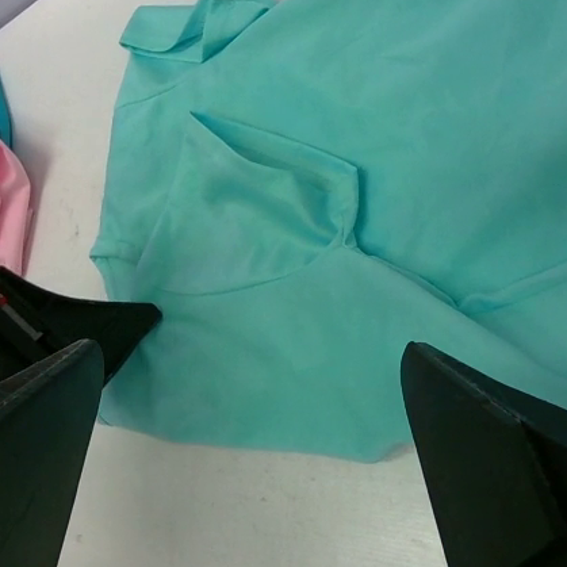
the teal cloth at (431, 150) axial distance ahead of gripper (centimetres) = 17
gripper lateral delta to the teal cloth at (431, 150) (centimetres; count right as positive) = 11
